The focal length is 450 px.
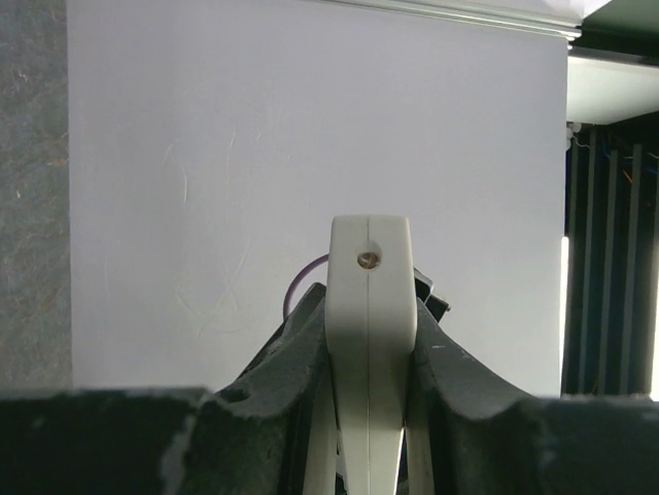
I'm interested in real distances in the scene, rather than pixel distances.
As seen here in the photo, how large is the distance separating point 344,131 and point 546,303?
556 mm

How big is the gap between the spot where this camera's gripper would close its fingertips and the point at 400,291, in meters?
0.048

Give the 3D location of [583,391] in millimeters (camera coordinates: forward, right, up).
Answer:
(2368, 1440, -816)

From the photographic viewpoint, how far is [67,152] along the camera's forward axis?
0.725m

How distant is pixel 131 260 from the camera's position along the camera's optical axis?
791 mm

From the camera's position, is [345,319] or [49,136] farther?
[49,136]

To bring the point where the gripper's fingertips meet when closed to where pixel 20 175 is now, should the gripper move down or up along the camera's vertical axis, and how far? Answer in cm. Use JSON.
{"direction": "up", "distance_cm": 10.8}

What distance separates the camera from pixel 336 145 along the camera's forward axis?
83.1cm

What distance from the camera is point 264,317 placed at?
0.829 metres

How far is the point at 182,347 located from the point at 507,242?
655 mm

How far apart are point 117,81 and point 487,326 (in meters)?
0.812

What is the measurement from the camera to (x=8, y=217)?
1.868ft

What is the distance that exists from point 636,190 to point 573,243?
52.0cm

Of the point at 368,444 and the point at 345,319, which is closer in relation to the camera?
the point at 345,319

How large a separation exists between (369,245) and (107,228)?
0.770 meters

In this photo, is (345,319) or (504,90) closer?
(345,319)

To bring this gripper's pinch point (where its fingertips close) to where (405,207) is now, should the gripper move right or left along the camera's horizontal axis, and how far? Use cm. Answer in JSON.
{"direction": "right", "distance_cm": 13.4}

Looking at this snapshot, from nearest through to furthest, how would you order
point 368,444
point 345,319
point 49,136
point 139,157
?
point 345,319 → point 368,444 → point 49,136 → point 139,157

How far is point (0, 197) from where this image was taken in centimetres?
55.3

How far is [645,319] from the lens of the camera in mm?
1976

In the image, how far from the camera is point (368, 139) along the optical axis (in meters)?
0.839

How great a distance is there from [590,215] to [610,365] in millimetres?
797

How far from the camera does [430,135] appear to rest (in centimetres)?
85.6

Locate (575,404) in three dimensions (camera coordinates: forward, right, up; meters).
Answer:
(0.032, 0.019, -0.012)

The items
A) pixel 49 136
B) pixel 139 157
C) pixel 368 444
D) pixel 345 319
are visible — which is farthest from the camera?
pixel 139 157

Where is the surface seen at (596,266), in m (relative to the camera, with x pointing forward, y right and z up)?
(2.277, 1.459, -0.104)

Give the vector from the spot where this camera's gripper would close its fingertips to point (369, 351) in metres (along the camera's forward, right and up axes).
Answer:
(-0.047, -0.005, -0.005)
